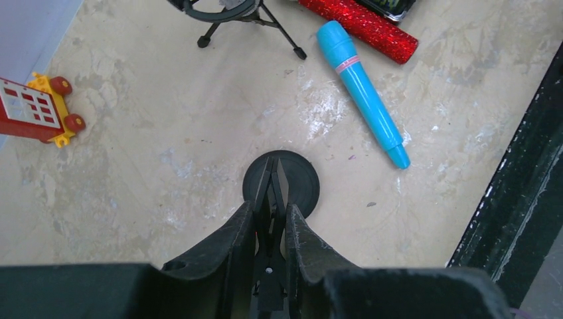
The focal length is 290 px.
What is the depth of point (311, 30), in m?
0.442
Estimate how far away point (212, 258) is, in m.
0.078
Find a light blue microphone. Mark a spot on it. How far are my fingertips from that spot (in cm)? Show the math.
Where the fingertips would meet: pixel (270, 208), depth: about 14.8 cm
Light blue microphone: pixel (334, 41), depth: about 39.7 cm
Ahead = object depth - fingertip depth = 39.7 - 14.8 = 24.9 cm
Right of the fingertips: about 7.6 cm
Down from the fingertips: about -19.2 cm
Distance = sqrt(ahead^2 + right^2 + down^2) = sqrt(24.9^2 + 7.6^2 + (-19.2)^2) = 32.3 cm
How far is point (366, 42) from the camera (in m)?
0.422
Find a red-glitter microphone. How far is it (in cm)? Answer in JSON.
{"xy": [364, 24], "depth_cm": 40.4}
